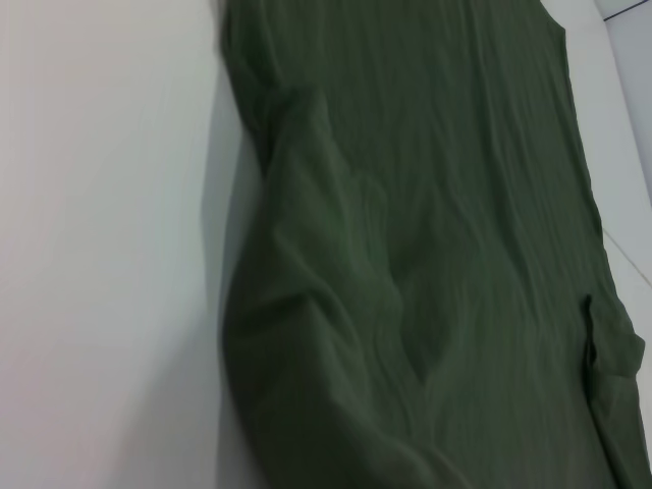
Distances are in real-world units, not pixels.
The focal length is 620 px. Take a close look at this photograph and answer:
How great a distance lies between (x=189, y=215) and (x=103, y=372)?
0.062 m

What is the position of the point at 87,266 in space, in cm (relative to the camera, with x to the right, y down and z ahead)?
(-6.3, 0.5, 17.0)

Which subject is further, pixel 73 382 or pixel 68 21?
pixel 68 21

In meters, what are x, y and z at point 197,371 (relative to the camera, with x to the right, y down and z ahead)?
(-0.037, 0.038, 0.190)

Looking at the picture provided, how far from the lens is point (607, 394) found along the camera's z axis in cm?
48.6

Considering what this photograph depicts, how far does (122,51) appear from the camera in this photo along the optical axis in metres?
0.204

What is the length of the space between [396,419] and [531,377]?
0.173m

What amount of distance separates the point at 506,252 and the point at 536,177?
0.140 metres

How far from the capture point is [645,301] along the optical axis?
761 mm

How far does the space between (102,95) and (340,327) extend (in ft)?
0.350

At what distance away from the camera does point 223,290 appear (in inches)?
8.19

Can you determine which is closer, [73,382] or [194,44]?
[73,382]

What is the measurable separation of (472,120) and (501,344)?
0.549 ft

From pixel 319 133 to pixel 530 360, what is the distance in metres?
0.235

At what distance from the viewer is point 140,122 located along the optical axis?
20.1cm

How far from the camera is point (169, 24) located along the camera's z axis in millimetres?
225

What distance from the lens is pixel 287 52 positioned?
273mm

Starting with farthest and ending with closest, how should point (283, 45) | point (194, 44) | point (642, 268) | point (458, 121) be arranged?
1. point (642, 268)
2. point (458, 121)
3. point (283, 45)
4. point (194, 44)

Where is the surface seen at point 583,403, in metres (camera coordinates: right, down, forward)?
(0.193, 0.114, 0.457)

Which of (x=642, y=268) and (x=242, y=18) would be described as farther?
(x=642, y=268)

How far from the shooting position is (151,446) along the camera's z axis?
170mm

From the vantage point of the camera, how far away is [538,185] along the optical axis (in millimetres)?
527

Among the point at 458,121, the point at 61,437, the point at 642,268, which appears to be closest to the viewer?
the point at 61,437
